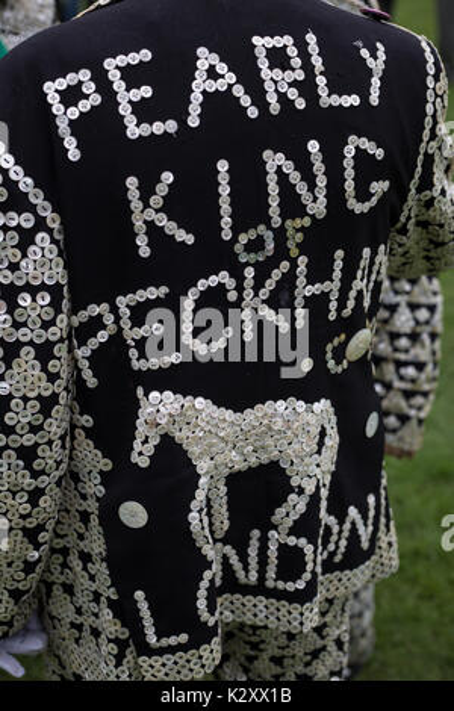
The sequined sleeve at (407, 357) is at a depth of 6 feet.
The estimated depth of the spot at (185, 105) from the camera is 4 feet.
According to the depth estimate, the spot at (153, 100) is 4 feet from the camera.
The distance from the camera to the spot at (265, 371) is 4 feet.
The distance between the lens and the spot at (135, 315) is 4 feet.
